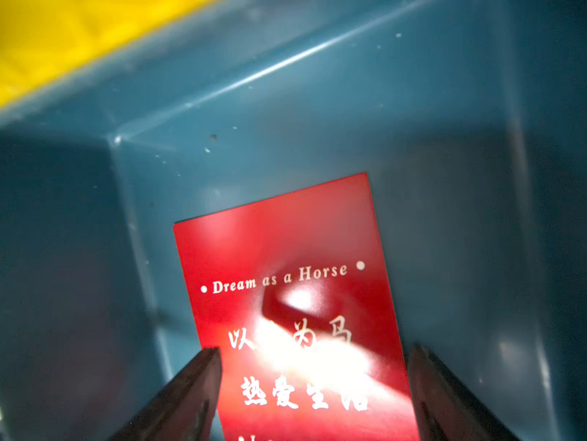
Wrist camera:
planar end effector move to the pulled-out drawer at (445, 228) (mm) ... right by 49 and up by 44
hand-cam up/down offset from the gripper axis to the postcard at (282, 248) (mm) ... up by 27
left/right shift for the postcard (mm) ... left by 15
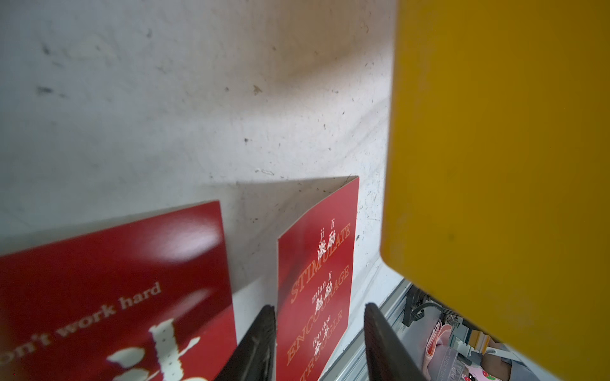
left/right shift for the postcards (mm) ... right by 1
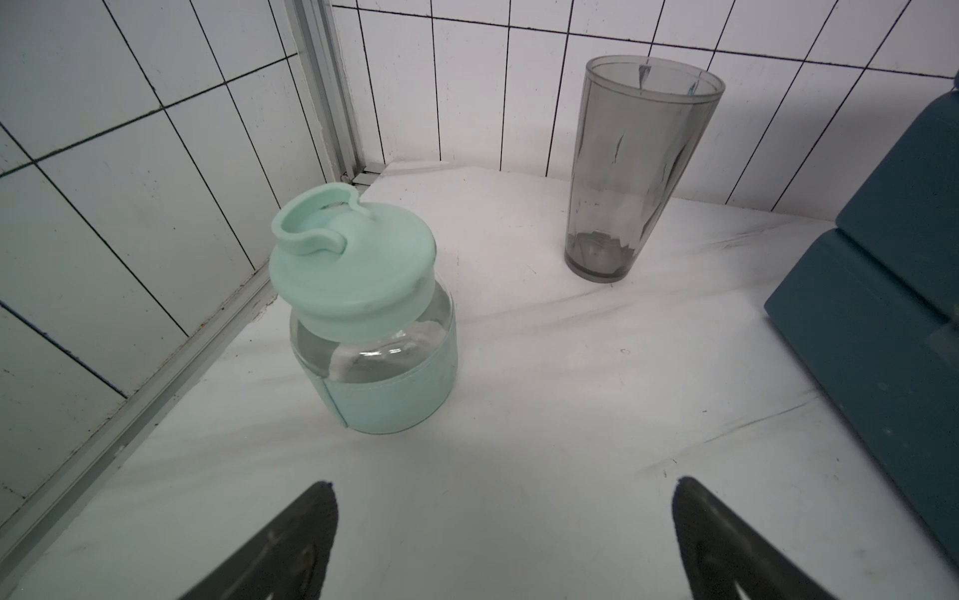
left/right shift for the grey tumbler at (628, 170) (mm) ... right by 83
